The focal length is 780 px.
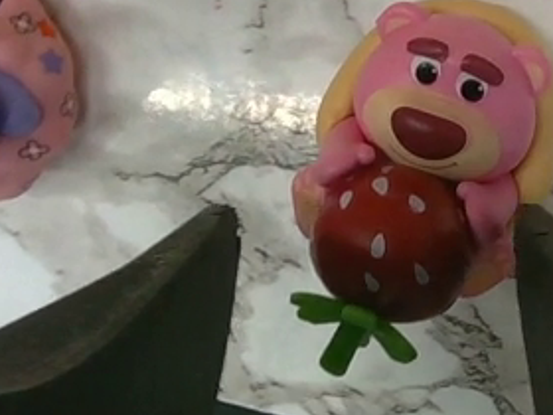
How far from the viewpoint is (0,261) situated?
0.240 meters

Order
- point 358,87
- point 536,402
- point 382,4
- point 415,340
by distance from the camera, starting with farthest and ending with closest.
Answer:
point 415,340, point 382,4, point 358,87, point 536,402

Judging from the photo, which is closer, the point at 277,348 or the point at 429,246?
the point at 429,246

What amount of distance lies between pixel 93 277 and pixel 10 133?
5.6 cm

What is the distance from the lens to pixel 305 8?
18.1 cm

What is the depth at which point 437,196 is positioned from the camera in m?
0.140

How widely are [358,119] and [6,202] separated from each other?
0.405 ft

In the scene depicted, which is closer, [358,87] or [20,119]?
[358,87]

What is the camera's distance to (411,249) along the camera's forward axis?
0.136m

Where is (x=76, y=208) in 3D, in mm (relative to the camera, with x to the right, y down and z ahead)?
(-54, 0, 224)

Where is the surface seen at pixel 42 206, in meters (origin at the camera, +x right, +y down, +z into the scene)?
(-0.064, -0.001, 0.228)

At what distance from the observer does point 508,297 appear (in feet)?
0.609

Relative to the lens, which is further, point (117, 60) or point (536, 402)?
point (117, 60)

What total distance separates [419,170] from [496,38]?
29 millimetres

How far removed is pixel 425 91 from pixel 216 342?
0.057 meters

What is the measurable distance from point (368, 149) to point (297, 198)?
0.022m

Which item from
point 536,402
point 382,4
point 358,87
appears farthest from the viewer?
point 382,4

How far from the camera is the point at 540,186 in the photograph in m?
0.152

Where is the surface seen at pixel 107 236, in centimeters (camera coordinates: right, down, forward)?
(-4.5, 0.7, 22.4)

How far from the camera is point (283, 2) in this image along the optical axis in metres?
0.183

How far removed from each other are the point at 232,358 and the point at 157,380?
11.5cm

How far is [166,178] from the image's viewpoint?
8.29 inches

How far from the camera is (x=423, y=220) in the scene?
5.38 inches
